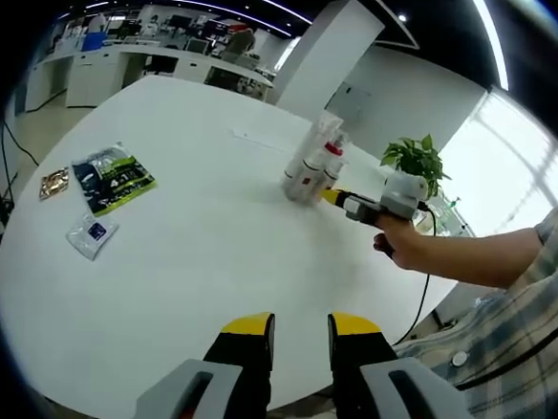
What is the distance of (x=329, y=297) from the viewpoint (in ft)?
0.884

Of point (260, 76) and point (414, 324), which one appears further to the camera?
point (260, 76)

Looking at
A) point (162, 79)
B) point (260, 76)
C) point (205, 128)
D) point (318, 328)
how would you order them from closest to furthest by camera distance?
1. point (318, 328)
2. point (205, 128)
3. point (162, 79)
4. point (260, 76)

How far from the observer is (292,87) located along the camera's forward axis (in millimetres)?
2371

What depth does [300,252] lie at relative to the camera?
314 mm

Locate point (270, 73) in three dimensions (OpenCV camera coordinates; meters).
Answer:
(-0.282, -3.369, 4.171)

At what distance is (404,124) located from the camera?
2.188 m

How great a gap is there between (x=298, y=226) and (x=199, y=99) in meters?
0.609

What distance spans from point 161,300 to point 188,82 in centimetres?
97.8

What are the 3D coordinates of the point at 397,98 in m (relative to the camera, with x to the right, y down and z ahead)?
(1.680, -1.675, 2.246)

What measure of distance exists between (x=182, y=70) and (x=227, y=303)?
2310 millimetres

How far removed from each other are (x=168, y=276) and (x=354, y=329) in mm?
195

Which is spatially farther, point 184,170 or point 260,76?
point 260,76

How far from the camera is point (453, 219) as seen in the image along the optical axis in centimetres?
148.7

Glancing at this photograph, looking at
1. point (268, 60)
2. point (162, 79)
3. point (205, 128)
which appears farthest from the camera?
point (268, 60)

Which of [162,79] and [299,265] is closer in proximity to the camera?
[299,265]

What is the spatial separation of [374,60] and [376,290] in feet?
12.561

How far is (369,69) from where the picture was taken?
2.625m

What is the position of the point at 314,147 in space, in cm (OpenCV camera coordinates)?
(6.6, -11.7, 36.4)

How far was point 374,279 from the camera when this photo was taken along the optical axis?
0.346 meters

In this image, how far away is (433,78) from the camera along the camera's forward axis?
1.744 metres

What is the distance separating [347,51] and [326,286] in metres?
3.002

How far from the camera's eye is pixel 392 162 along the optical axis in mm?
1046
